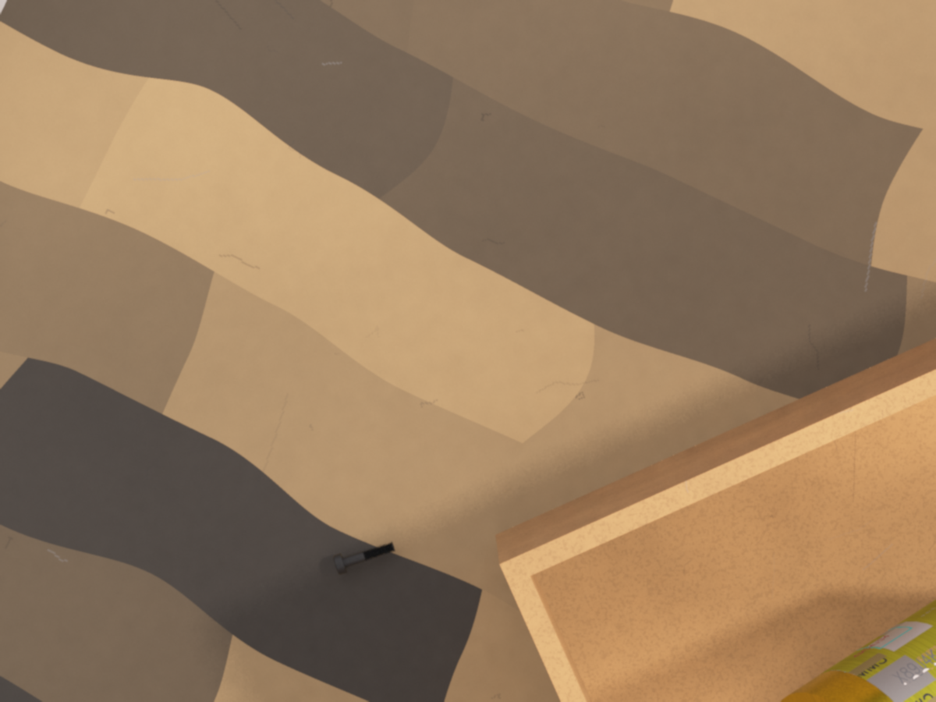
Work out how far the spot at (208, 81) is from the bolt seen at (360, 557). -> Around 18.3 cm, point to point.
Work out how far the spot at (591, 646) is from the spot at (835, 428). -> Around 16.1 cm, point to point.
Work out how far the spot at (892, 154) is from the spot at (914, 472). -> Around 11.7 cm, point to point.
Work out how far the spot at (795, 661) is from the spot at (161, 3). -> Around 33.5 cm, point to point.
Depth reading at the spot at (591, 646)? -> Around 90.8 cm.
camera to the spot at (161, 3) distance pls -> Approximately 91.0 cm.
Which sits closer to the camera, the spot at (835, 428) or the spot at (892, 154), in this frame? -> The spot at (835, 428) is closest.
Would the bolt seen at (360, 557) be more than 44 cm from the camera in this shot? (Y/N) -> Y.
